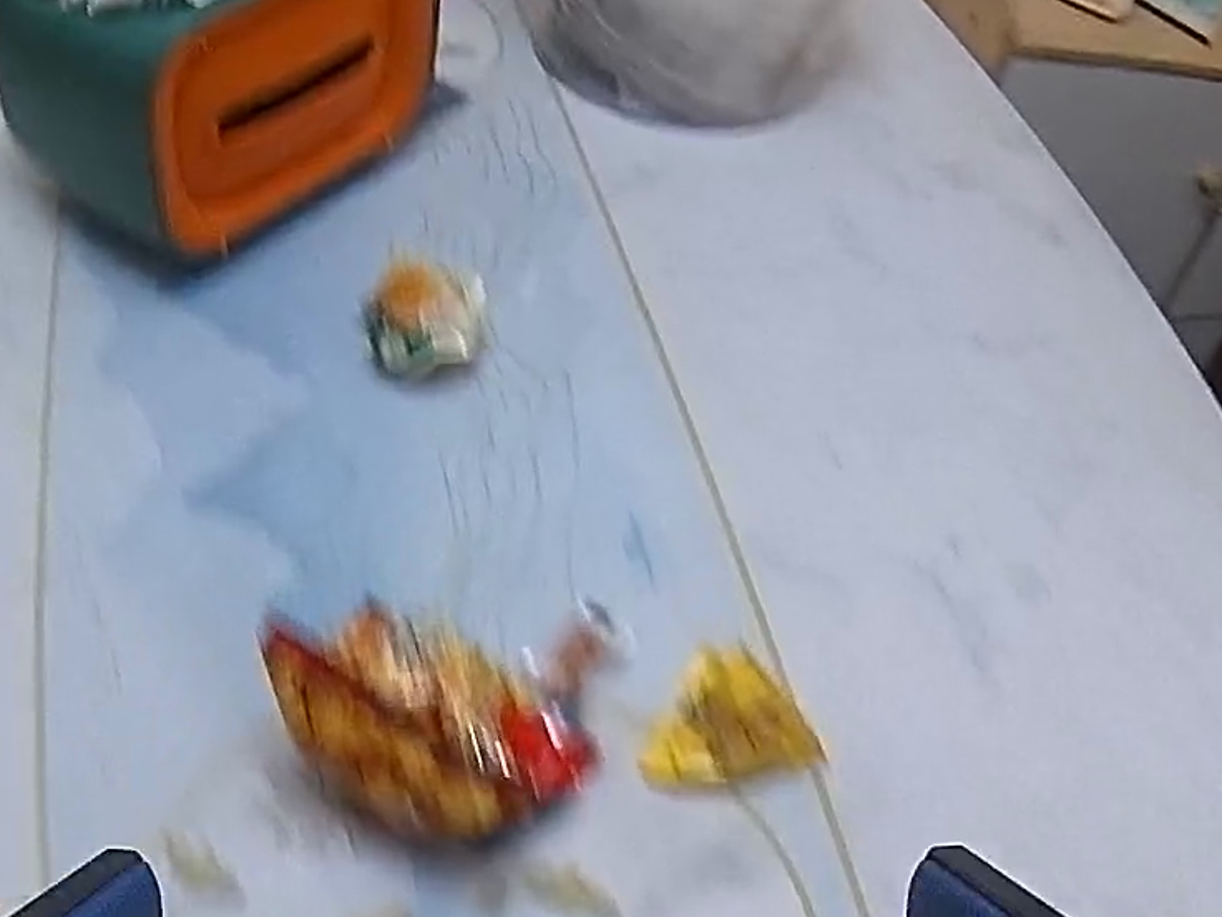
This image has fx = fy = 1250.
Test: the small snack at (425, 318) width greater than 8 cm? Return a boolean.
false
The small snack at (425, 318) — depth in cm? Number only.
54.9
